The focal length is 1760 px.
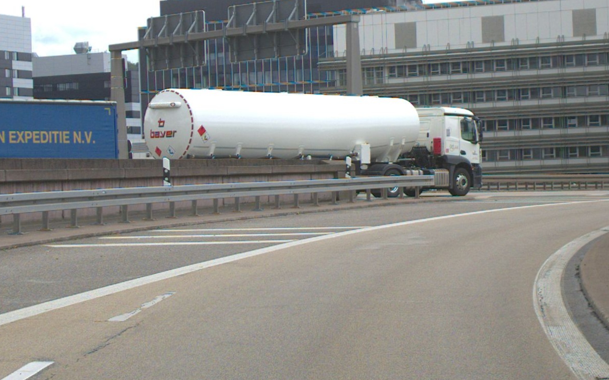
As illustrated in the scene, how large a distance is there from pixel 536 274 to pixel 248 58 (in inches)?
2153

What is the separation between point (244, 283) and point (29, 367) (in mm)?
7915

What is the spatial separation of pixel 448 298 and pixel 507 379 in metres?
6.48

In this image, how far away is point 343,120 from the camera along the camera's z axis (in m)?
56.1

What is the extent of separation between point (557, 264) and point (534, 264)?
1.06ft

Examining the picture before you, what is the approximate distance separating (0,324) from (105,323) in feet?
2.93

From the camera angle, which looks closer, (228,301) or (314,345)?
(314,345)

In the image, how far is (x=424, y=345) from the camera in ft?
45.6

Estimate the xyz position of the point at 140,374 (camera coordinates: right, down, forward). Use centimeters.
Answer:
(-110, 124, 1186)

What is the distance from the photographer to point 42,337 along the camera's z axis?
1405cm

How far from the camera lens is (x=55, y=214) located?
31781mm

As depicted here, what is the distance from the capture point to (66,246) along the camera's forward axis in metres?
25.8

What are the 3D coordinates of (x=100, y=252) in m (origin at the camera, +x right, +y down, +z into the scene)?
(-2.87, 0.88, 24.71)

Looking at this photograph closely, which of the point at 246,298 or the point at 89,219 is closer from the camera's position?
the point at 246,298

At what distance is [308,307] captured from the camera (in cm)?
1703

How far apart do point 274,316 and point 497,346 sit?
2.84 m

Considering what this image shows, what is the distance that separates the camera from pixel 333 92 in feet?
187

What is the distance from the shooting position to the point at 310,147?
55208mm

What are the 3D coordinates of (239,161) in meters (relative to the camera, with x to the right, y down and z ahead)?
(-1.73, -0.75, 46.36)

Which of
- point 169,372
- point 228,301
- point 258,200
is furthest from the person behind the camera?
point 258,200

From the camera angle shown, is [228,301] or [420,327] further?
[228,301]

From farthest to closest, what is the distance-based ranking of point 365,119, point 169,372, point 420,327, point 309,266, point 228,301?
point 365,119
point 309,266
point 228,301
point 420,327
point 169,372

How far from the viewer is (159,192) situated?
33215 mm
